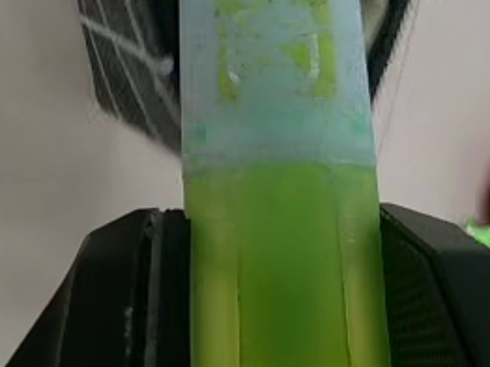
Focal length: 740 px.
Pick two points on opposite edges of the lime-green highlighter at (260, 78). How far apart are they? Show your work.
Actual size ~ 2.5 cm
Edges: (181, 82), (364, 74)
Size in pixels = sqrt((364 - 181)**2 + (82 - 74)**2) = 183 px
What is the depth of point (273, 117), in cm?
9.5
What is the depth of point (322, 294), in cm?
8.5
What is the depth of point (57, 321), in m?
0.075
